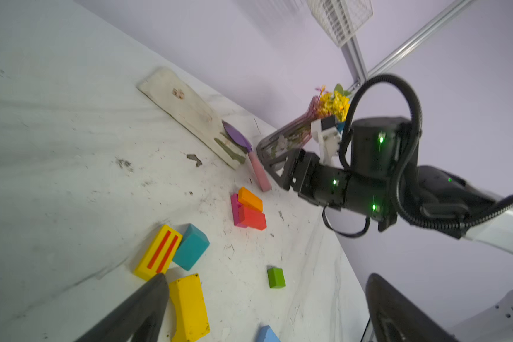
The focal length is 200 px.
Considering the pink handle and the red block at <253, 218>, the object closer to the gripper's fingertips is the red block.
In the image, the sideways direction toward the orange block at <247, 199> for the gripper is left.
